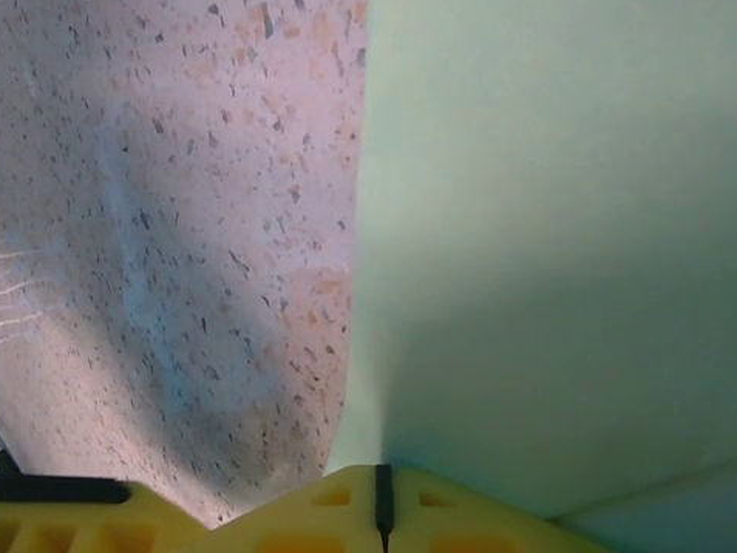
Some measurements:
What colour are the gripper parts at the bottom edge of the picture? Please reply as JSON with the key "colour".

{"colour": "yellow"}

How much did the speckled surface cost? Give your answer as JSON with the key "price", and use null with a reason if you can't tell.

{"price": null, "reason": "The photo doesn't show what it cost, so I can't tell."}

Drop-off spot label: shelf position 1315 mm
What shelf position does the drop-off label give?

1315 mm

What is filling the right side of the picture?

A plain, pale green surface

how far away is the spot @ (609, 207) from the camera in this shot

2.2in

